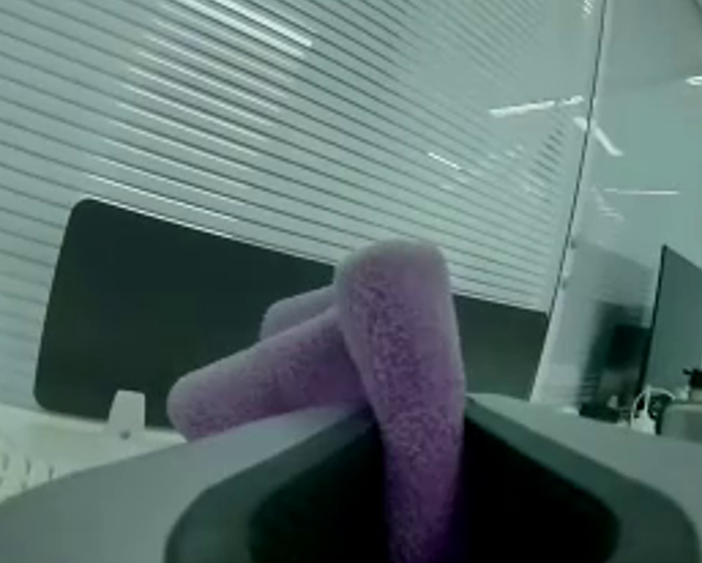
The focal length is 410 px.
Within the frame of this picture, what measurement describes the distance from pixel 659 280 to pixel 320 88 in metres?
0.840

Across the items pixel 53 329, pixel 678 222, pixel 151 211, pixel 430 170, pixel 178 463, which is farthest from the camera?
pixel 678 222

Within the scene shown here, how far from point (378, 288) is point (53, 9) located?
0.518m

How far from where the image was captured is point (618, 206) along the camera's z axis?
919 millimetres

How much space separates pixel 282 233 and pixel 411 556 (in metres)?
0.464

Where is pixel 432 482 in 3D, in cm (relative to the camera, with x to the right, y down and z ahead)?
(1.8, 4.9, 9.6)

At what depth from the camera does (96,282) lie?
1.374 ft

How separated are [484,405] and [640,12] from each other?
140.1 centimetres

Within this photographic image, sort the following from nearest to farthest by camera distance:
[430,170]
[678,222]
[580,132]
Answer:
1. [430,170]
2. [580,132]
3. [678,222]

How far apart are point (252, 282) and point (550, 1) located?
2.724 feet

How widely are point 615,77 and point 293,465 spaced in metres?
1.165

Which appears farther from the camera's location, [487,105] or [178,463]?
[487,105]

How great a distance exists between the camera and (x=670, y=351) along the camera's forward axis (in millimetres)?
884

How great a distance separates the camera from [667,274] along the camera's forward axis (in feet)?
2.663

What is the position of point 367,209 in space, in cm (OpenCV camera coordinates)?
(2.2, -10.2, 58.1)

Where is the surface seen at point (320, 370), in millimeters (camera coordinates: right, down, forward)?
(-8, 23, 110)

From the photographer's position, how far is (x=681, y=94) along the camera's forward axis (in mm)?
1058

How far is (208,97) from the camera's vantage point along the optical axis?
0.457 meters

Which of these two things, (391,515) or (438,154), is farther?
(438,154)

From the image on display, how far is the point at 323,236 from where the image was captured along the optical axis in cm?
55.9

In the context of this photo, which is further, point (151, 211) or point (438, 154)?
point (438, 154)

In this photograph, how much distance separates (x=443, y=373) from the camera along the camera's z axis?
0.097 metres

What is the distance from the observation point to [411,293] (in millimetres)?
100
